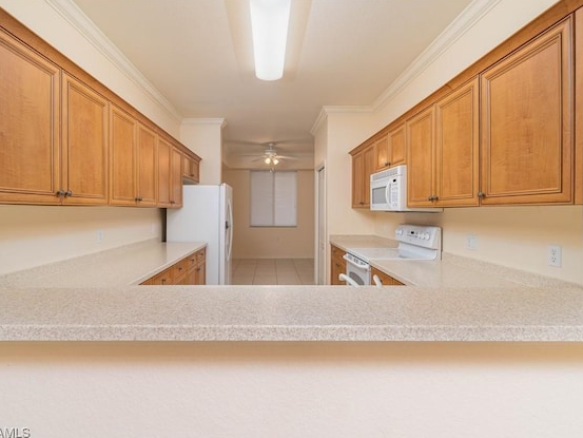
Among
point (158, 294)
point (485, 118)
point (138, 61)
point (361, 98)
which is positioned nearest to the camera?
point (158, 294)

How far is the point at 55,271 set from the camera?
1978mm

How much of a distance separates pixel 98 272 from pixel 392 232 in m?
2.93

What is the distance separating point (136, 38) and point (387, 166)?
8.10 ft

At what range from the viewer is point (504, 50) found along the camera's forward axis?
1.48 metres

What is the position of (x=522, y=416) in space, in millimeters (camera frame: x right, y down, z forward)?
(623, 531, 815)

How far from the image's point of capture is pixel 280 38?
2.25m

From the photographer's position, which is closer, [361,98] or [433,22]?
[433,22]

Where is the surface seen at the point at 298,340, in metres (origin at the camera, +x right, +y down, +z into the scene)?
(0.02, 0.30, 0.76)

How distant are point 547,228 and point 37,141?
258 cm

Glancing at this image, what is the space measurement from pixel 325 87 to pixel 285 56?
0.82 m

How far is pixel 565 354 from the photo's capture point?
816 millimetres

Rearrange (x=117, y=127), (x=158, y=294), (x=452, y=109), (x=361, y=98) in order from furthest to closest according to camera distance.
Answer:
1. (x=361, y=98)
2. (x=117, y=127)
3. (x=452, y=109)
4. (x=158, y=294)

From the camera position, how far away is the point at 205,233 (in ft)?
12.8

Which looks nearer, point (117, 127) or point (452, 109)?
point (452, 109)

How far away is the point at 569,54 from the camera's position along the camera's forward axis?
3.79 feet

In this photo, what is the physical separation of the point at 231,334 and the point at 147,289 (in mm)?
466

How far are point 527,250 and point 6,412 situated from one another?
2.28 m

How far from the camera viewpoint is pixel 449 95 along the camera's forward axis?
196cm

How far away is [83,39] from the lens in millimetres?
2354

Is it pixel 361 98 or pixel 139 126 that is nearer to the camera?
pixel 139 126

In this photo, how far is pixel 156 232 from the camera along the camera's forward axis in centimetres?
385

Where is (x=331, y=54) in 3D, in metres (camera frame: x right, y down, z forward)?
(0.37, -1.49, 2.77)
